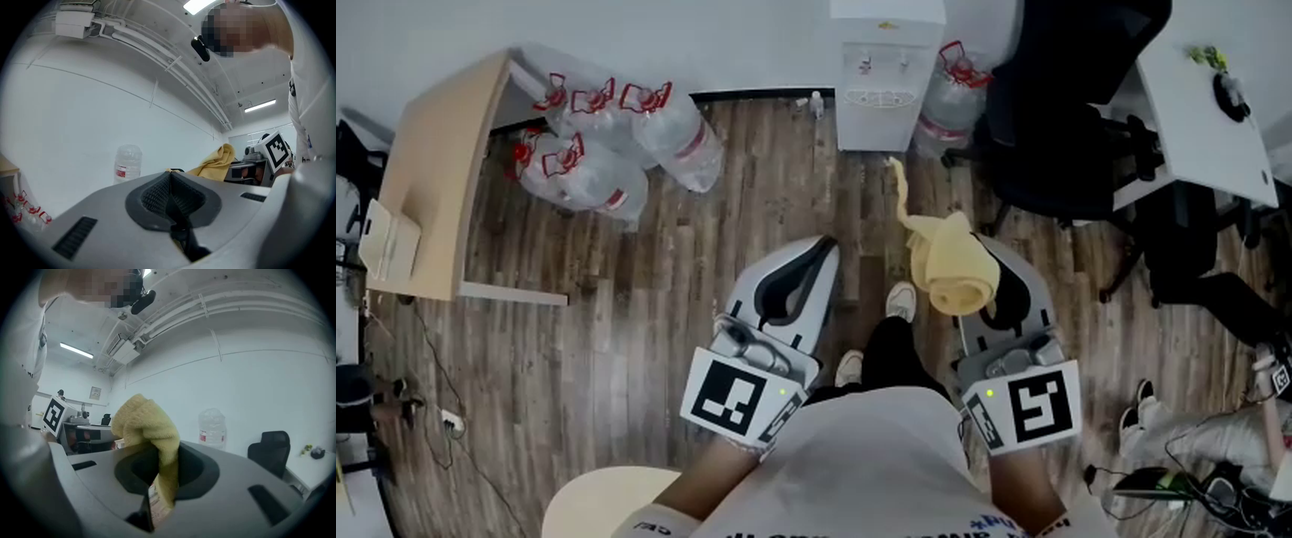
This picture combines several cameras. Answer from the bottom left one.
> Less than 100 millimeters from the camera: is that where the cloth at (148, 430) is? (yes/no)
yes
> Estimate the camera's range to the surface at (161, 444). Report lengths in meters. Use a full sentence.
The surface at (161, 444) lies at roughly 0.082 meters from the camera.
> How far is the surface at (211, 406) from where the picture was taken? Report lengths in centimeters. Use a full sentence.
The z-distance from the camera to the surface at (211, 406) is 86.9 centimeters.
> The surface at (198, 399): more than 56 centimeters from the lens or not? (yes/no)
yes
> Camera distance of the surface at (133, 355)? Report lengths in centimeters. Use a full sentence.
From where the picture was taken, the surface at (133, 355) is about 176.9 centimeters away.
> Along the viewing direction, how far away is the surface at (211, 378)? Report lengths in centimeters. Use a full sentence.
The distance between the lens and the surface at (211, 378) is 91.4 centimeters.
